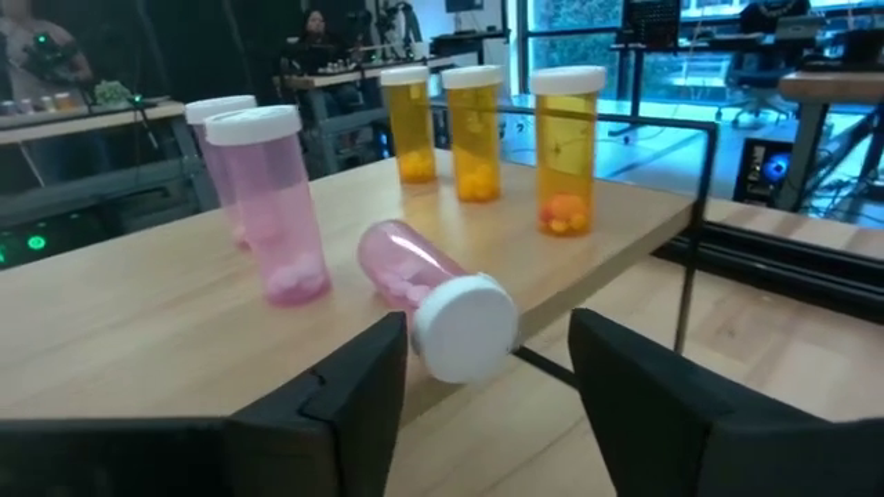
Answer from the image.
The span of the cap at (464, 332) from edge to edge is 1in.
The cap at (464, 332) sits 4in from the camera.
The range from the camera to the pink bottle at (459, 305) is 4in.
